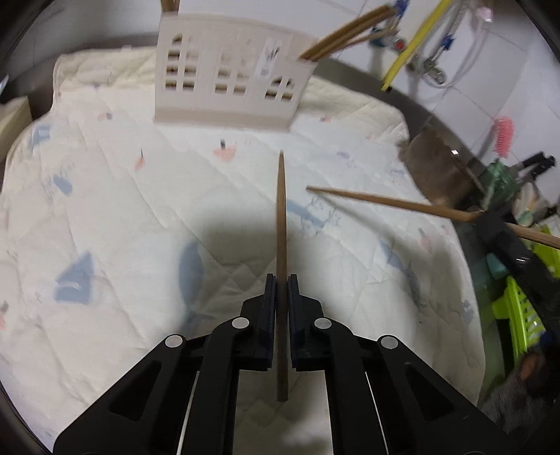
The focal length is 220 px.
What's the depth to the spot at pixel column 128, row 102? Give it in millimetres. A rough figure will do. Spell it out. Two hundred twenty-five millimetres
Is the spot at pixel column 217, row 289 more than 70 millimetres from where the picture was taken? Yes
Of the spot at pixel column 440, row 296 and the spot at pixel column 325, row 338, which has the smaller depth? The spot at pixel column 325, row 338
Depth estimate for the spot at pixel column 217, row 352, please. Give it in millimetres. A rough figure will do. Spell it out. Sixty-two millimetres
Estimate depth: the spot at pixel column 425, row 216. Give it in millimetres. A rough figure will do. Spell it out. Two hundred eighty-two millimetres
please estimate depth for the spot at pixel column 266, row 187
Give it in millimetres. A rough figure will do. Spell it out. Two hundred six millimetres
